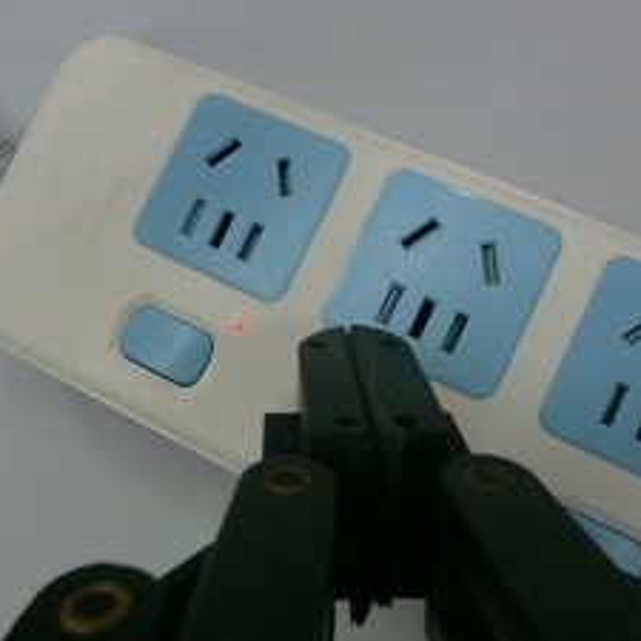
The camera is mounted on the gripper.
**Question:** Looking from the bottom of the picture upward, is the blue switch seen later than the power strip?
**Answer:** No.

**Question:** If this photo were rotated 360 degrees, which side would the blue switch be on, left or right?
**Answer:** Left.

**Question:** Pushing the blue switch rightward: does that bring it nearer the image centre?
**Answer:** Yes.

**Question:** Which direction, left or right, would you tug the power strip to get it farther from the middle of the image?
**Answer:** Left.

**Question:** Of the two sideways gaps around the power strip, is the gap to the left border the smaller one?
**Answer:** Yes.

